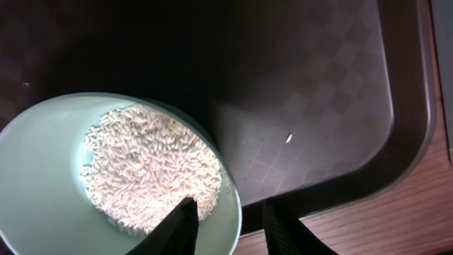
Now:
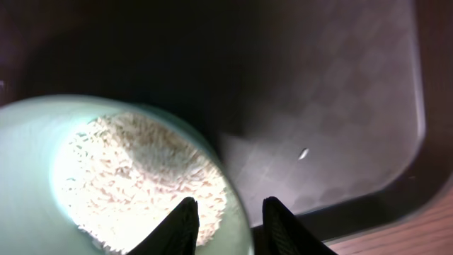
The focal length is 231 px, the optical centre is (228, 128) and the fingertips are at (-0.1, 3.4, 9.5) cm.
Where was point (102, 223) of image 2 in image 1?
[116, 202]
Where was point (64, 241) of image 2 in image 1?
[84, 219]
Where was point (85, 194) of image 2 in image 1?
[101, 177]
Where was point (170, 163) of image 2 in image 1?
[173, 148]
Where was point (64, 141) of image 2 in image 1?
[81, 132]
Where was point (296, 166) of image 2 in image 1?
[283, 149]
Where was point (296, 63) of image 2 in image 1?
[279, 58]
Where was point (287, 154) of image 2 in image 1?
[275, 139]
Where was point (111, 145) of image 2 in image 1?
[122, 134]
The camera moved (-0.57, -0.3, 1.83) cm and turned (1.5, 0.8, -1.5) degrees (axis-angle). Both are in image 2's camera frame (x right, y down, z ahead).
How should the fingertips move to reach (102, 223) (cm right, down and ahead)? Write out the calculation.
Match in image 1: (116, 202)
Lens distortion: small
Without the rotation = (116, 202) rotated by (-1.5, -0.8, 1.5) degrees = (109, 206)
Shift in y = 206 - 223 = -17 px
Pixels from centre = 206 - 128 = 78 px
Depth = (focal length * move down - pixels from centre * move ahead) / shift = (231 * (-0.3) - 78 * 1.83) / (-17) = (-69.3 - 142.74) / (-17) = -212.04 / (-17) = 12.5 cm
Right of the camera = (x - centre x) * depth / focal length = (102 - 228) * 12.5 / 231 = -6.8 cm
Down from the camera = (y - centre y) * depth / focal length = (223 - 128) * 12.5 / 231 = 5.1 cm
Offset = (right, down, depth) - fingertips = (-6.8, 5.1, 12.5) - (-0.1, 3.4, 9.5) = (-6.7, 1.7, 3.0) cm
Between the fingers? no
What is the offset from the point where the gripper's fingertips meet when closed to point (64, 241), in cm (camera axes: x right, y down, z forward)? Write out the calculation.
Match in image 1: (84, 219)
Lens distortion: small
Without the rotation = (84, 219) rotated by (-1.5, -0.8, 1.5) degrees = (75, 223)
Shift in y = 223 - 241 = -18 px
Pixels from centre = 223 - 128 = 95 px
Depth = (focal length * move down - pixels from centre * move ahead) / shift = (231 * (-0.3) - 95 * 1.83) / (-18) = (-69.3 - 173.85) / (-18) = -243.15 / (-18) = 13.5 cm
Right of the camera ≈ -9.7 cm
Down from the camera ≈ 6.8 cm
Offset = (right, down, depth) - fingertips = (-9.7, 6.8, 13.5) - (-0.1, 3.4, 9.5) = (-9.6, 3.4, 4.0) cm
Between the fingers? no
